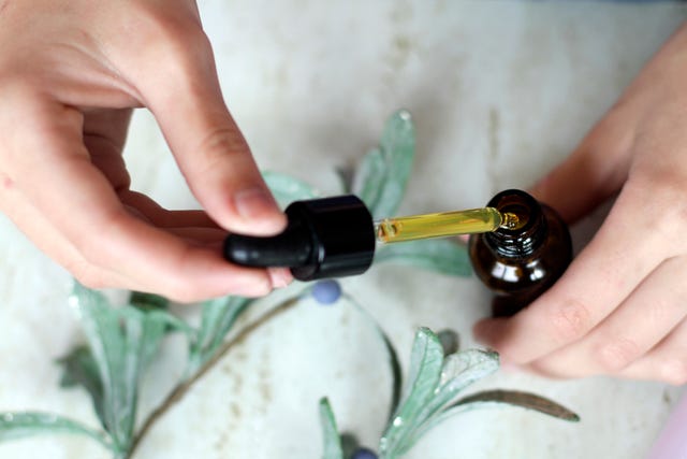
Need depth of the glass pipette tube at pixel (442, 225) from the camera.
Maybe 30.6 centimeters.
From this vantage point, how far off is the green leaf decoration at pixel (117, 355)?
Somewhere near 35.7 centimeters.
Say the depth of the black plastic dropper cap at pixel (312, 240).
Roughly 28.1 centimeters from the viewpoint.
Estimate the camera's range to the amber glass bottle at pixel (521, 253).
32.8 centimeters, roughly.
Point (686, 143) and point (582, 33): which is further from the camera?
Point (582, 33) is farther.
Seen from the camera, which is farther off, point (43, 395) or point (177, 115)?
It would be point (43, 395).
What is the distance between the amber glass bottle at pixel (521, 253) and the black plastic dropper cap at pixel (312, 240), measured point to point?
roughly 7.7 centimeters
